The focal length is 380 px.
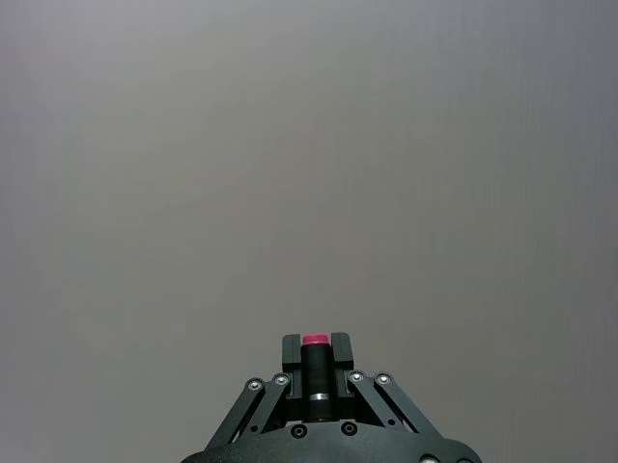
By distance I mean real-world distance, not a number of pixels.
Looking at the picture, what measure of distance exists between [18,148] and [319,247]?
1.444 feet

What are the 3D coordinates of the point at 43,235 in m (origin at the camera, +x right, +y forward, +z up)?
(-0.317, 0.453, -0.005)

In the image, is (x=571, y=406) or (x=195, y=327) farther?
(x=195, y=327)

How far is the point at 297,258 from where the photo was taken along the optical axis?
29.1 centimetres

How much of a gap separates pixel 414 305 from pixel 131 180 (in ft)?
0.970

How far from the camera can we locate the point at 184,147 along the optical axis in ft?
1.130

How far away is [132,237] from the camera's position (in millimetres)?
379

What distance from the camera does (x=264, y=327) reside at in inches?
12.08

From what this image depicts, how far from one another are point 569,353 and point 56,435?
0.529 m

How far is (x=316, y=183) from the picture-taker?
0.282 metres

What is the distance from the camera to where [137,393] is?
381 millimetres

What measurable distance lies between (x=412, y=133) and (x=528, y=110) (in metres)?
0.067

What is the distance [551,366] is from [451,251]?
0.084m

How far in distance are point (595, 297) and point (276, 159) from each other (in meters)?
0.223

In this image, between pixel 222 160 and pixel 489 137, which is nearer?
pixel 489 137

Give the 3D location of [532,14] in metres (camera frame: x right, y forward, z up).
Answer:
(0.129, 0.216, 0.125)

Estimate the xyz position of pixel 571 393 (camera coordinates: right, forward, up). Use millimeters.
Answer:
(147, 210, -90)

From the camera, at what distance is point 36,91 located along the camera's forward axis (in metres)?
0.459

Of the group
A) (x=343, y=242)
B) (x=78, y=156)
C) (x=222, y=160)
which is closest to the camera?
(x=343, y=242)

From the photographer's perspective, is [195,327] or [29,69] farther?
[29,69]

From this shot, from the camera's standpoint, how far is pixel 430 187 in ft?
0.800

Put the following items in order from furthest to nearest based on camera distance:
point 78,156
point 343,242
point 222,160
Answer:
point 78,156, point 222,160, point 343,242

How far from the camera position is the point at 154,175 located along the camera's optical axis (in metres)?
0.364
